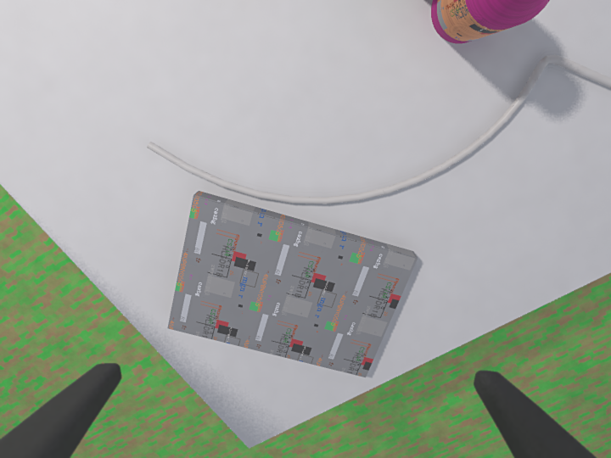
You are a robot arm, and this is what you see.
Is it the case that the book @ <286, 285> is closer to the camera than the spot at <394, 80>? Answer yes or no.
no
Along the viewing direction, how far away is the spot at <375, 343>, in centimetres? Reply in plain English.
37.8 cm, roughly.
I'm trying to figure out how much farther back the spot at <426, 390> is than the spot at <178, 366>. Any idea, in centimetres? Reply in plain English.
The spot at <426, 390> sits 96.6 cm further back.
